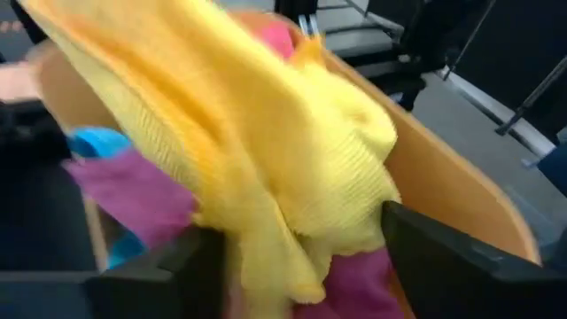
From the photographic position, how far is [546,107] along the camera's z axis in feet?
5.189

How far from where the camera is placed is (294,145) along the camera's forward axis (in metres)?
0.090

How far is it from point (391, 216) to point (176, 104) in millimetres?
78

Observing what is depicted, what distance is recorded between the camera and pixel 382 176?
0.101 m

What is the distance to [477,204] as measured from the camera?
0.151 metres

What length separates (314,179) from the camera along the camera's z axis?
9.1cm

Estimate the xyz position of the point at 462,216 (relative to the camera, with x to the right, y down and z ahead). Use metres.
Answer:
(0.097, 0.030, 0.156)

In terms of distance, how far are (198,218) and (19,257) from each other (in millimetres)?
204

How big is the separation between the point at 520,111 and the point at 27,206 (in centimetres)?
217.2

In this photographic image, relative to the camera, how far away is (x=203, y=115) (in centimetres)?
8.6

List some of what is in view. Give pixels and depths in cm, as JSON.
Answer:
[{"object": "yellow towel", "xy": [267, 151], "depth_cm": 9.3}]

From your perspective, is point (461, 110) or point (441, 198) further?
point (461, 110)

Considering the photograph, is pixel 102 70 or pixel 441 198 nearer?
pixel 102 70

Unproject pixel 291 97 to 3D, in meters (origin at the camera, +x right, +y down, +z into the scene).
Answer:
(0.001, -0.020, 0.086)

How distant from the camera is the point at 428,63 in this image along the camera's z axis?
0.447 m

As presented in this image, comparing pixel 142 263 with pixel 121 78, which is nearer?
pixel 142 263

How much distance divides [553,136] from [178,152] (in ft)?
7.035

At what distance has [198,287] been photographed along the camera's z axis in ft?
0.226
